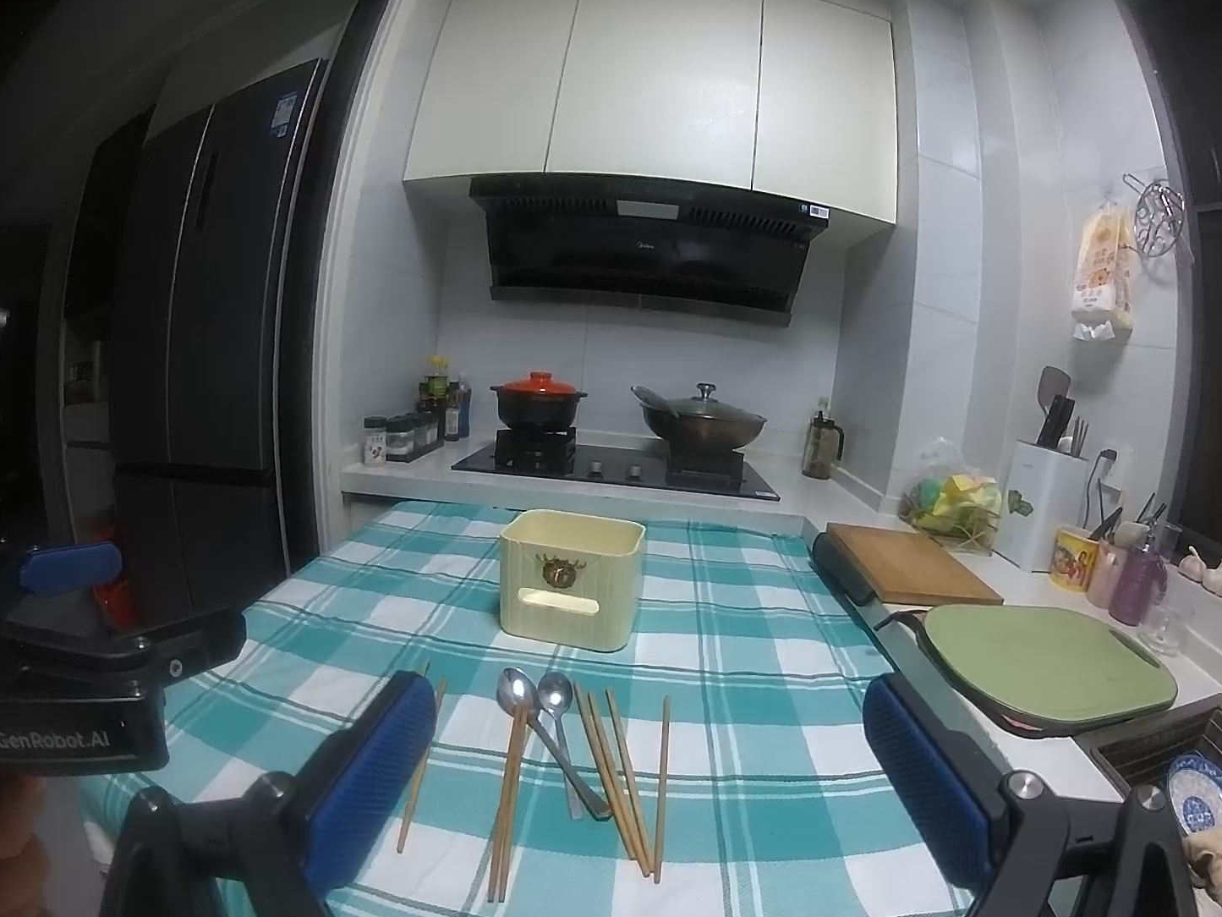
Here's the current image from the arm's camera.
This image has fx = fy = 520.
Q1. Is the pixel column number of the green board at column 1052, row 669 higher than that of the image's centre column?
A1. Yes

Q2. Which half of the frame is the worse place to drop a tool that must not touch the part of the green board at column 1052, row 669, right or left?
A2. Right

